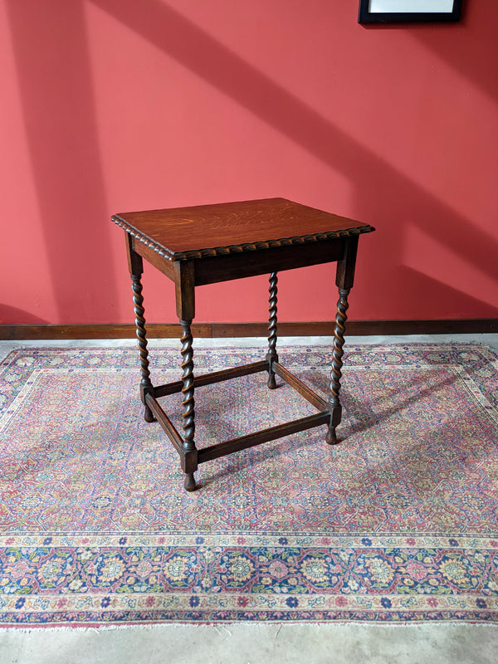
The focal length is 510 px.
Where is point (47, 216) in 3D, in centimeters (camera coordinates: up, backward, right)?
(73, -321, -127)

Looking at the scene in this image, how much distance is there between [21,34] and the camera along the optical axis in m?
2.84

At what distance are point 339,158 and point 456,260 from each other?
1.05 meters

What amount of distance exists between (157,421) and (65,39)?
220cm

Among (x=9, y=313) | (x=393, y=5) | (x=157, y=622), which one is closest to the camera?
(x=157, y=622)

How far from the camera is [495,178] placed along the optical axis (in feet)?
10.6

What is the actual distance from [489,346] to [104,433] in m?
2.51

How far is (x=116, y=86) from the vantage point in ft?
9.71

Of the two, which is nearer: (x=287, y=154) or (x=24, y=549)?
(x=24, y=549)

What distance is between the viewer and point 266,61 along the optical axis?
116 inches

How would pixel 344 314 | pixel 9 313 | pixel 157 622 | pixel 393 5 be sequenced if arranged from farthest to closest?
pixel 9 313 > pixel 393 5 > pixel 344 314 > pixel 157 622

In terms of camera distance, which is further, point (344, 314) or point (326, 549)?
point (344, 314)

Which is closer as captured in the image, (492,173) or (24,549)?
(24,549)

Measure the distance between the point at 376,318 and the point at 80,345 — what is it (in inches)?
80.1

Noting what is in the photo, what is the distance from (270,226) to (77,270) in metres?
1.77

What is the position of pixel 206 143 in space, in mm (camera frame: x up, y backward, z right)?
(1150, -3096, -260)

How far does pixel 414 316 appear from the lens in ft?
11.6

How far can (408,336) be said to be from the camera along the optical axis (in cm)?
355

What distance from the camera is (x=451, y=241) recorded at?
132 inches

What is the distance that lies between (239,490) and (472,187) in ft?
8.00

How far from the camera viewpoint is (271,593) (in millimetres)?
1673

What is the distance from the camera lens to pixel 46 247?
328 centimetres

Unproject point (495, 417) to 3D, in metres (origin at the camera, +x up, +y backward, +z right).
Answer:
(-0.44, -2.63, 1.28)
